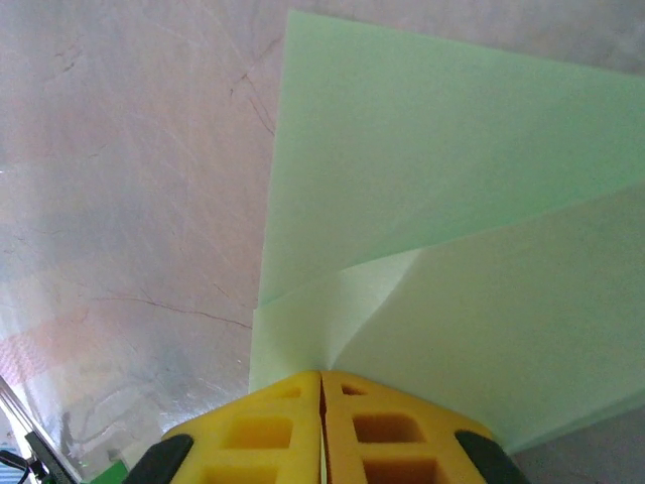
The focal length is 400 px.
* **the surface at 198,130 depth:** 0.092 meters
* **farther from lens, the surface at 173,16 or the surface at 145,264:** The surface at 145,264
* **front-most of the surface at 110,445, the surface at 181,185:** The surface at 181,185
